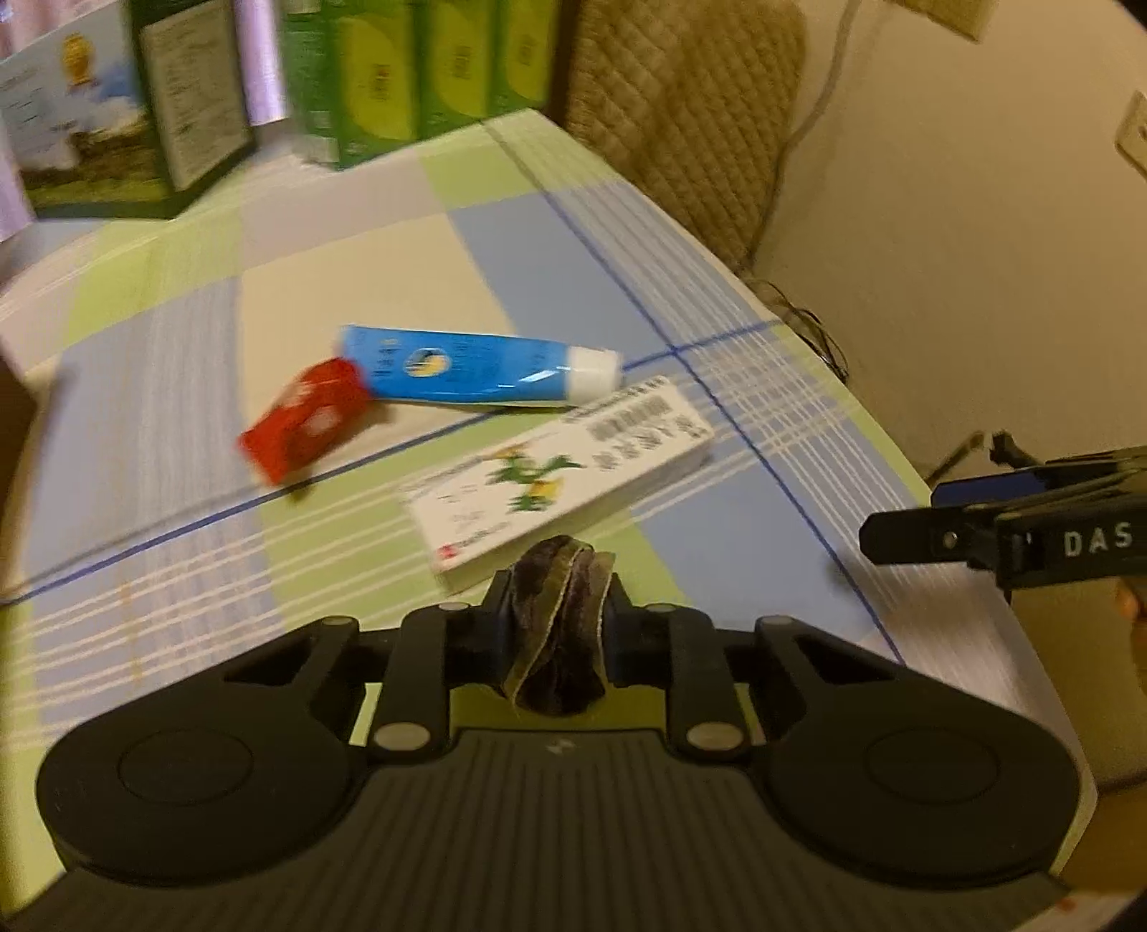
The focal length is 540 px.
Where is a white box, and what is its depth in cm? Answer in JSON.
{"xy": [560, 473], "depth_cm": 20.0}
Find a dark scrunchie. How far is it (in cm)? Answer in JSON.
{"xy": [560, 631], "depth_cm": 12.1}
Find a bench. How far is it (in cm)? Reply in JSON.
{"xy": [359, 279], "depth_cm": 28.8}
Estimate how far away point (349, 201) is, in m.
0.336
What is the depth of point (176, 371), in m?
0.237
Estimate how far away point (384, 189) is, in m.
0.348
